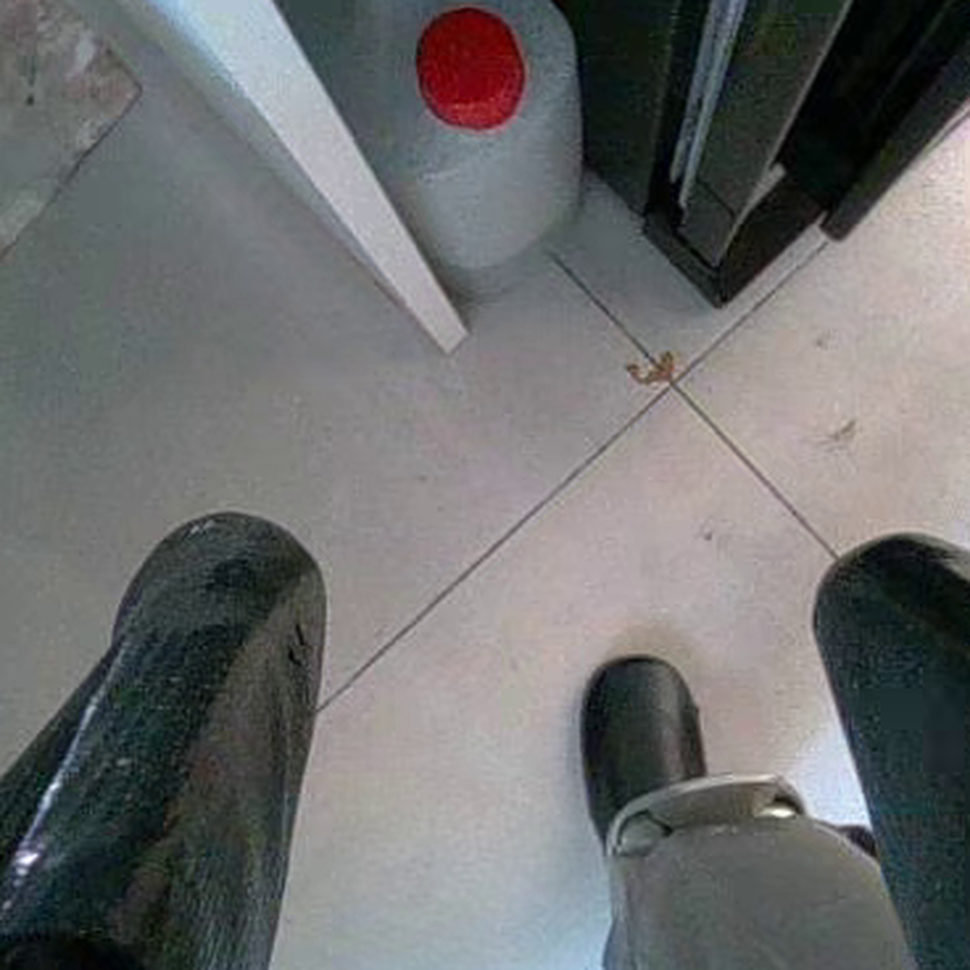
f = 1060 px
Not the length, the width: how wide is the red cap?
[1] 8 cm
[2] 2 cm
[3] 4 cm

[3] 4 cm

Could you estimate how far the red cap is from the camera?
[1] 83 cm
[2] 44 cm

[2] 44 cm

